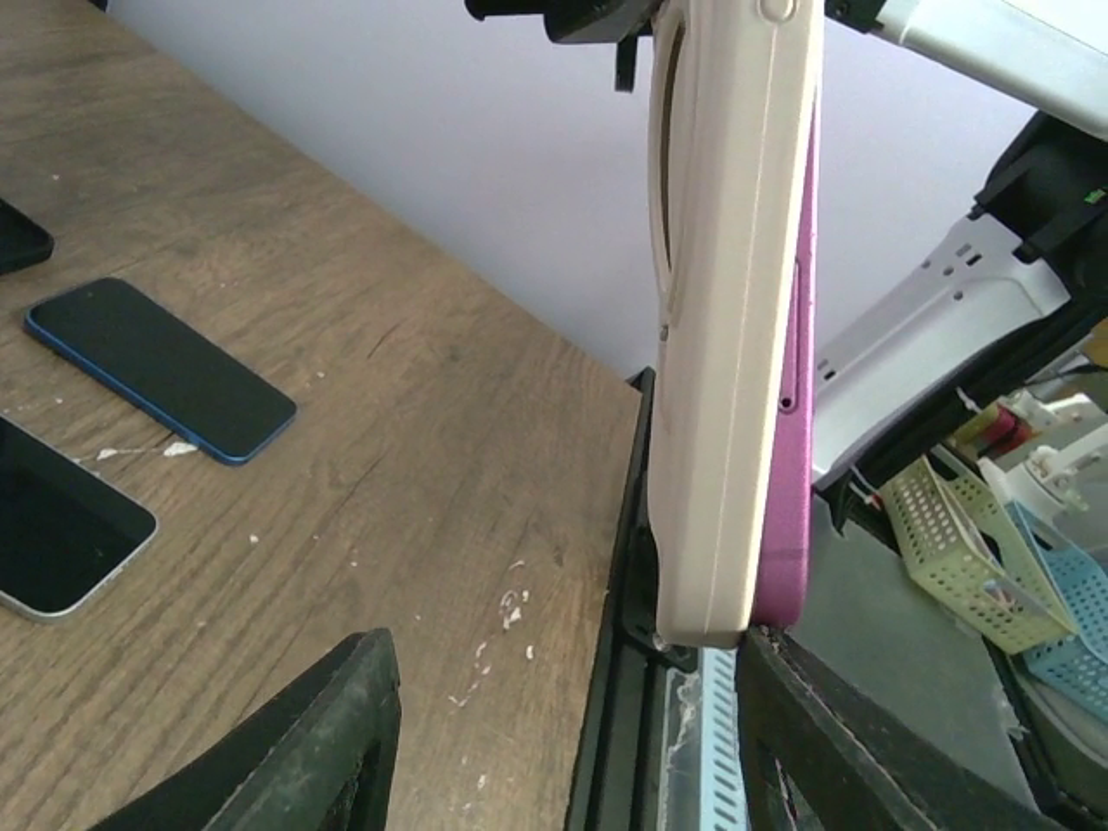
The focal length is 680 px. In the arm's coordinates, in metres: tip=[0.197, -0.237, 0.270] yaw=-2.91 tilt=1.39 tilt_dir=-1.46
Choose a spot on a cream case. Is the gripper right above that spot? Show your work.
Cream case: at (727, 312)
Spot straight below the gripper: below the picture
Offset right in the picture ≈ -0.008 m
Offset up in the picture ≈ 0.019 m
Picture right, in the arm's axes = (cos(yaw), sin(yaw)) = (cos(-2.91), sin(-2.91)) = (-0.973, -0.230)
Picture up, in the arm's axes = (-sin(yaw), cos(yaw)) = (0.230, -0.973)
Move = offset right × picture right + offset up × picture up = -0.008 × (-0.973, -0.230) + 0.019 × (0.230, -0.973) = (0.012, -0.017) m
Target = tip + move = (0.197, -0.237) + (0.012, -0.017) = (0.209, -0.254) m
Length of the move = √(0.012² + (-0.017)²) = 0.021 m
Lined up (within 0.02 m)? 0.021 ≥ 0.02, so no
